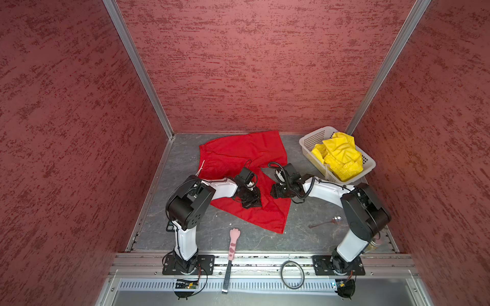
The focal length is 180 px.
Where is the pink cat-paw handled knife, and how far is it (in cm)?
(234, 233), 81.3 cm
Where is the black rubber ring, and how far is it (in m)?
(302, 272), 0.728 m
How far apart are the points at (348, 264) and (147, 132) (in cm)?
108.8
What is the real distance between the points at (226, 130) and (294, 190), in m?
0.725
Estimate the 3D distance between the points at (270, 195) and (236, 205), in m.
0.173
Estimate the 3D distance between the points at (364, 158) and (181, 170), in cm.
102.1
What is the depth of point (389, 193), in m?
0.902
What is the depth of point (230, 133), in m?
1.266
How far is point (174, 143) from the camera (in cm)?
119.7
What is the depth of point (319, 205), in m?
0.926
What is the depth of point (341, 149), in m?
0.998
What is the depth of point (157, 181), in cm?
103.8
